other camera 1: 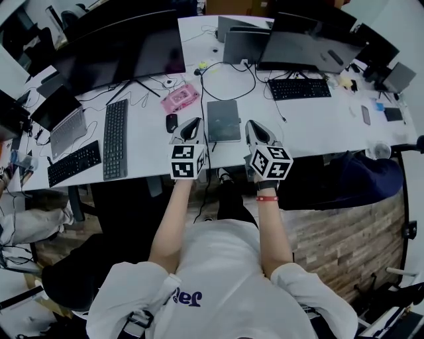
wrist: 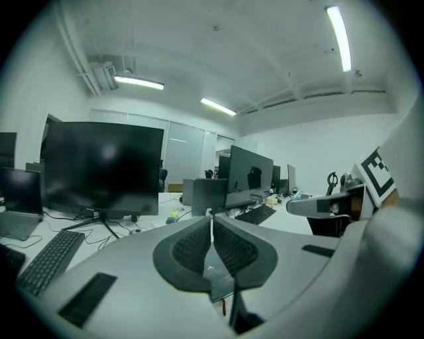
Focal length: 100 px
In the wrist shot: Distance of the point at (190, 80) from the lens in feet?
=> approx. 8.7ft
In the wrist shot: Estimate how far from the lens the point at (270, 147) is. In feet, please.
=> approx. 10.8ft
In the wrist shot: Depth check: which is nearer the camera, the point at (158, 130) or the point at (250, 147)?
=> the point at (158, 130)
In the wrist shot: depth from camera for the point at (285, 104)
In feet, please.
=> approx. 9.2ft
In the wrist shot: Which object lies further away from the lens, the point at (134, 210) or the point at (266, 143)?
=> the point at (266, 143)
